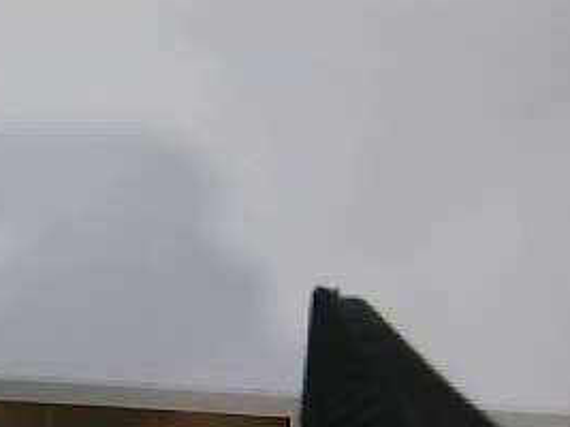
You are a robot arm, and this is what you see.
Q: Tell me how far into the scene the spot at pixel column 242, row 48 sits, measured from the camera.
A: Approx. 401 mm
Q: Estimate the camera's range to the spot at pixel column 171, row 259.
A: Approx. 347 mm
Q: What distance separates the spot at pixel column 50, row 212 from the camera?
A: Approx. 347 mm
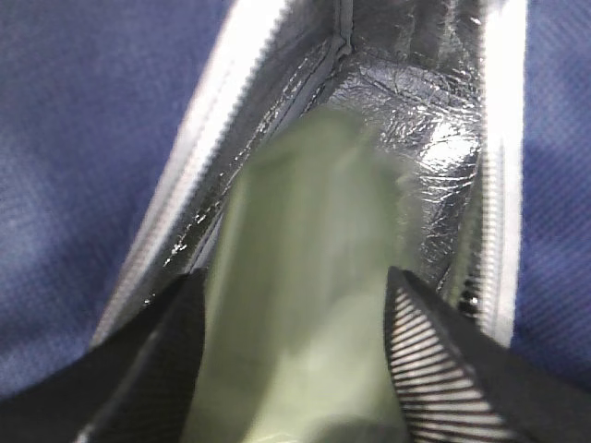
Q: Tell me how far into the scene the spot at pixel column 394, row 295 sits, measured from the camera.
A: Approx. 103 mm
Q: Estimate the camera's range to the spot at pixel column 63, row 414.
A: Approx. 61 mm
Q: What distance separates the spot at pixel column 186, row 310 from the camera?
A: Approx. 95 mm
